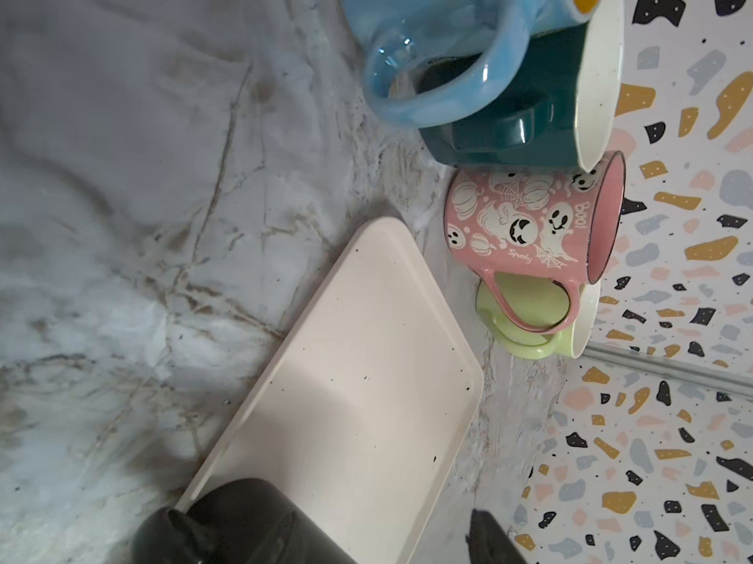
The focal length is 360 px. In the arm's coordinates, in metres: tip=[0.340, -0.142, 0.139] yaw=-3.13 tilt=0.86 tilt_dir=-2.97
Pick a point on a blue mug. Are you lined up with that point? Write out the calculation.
Blue mug: at (408, 34)
Spot straight below the gripper: (181, 382)
Gap right in the picture ≈ 0.113 m
Gap up in the picture ≈ 0.150 m
Picture right, in the arm's axes = (cos(yaw), sin(yaw)) = (cos(-3.13), sin(-3.13)) = (-1.000, -0.012)
Picture up, in the arm's axes = (-sin(yaw), cos(yaw)) = (0.012, -1.000)
Move = gap right × picture right + gap up × picture up = 0.113 × (-1.000, -0.012) + 0.150 × (0.012, -1.000) = (-0.111, -0.151) m
Target = tip + move = (0.340, -0.142) + (-0.111, -0.151) = (0.229, -0.293) m
Length of the move = √((-0.111)² + (-0.151)²) = 0.187 m
Lined up (within 0.02 m)? 0.187 ≥ 0.02, so no
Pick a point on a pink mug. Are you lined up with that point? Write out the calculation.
Pink mug: at (528, 221)
Spot straight below the gripper: (181, 382)
Gap right in the picture ≈ 0.216 m
Gap up in the picture ≈ 0.065 m
Picture right, in the arm's axes = (cos(yaw), sin(yaw)) = (cos(-3.13), sin(-3.13)) = (-1.000, -0.012)
Picture up, in the arm's axes = (-sin(yaw), cos(yaw)) = (0.012, -1.000)
Move = gap right × picture right + gap up × picture up = 0.216 × (-1.000, -0.012) + 0.065 × (0.012, -1.000) = (-0.215, -0.068) m
Target = tip + move = (0.340, -0.142) + (-0.215, -0.068) = (0.125, -0.210) m
Length of the move = √((-0.215)² + (-0.068)²) = 0.225 m
Lined up (within 0.02 m)? 0.225 ≥ 0.02, so no
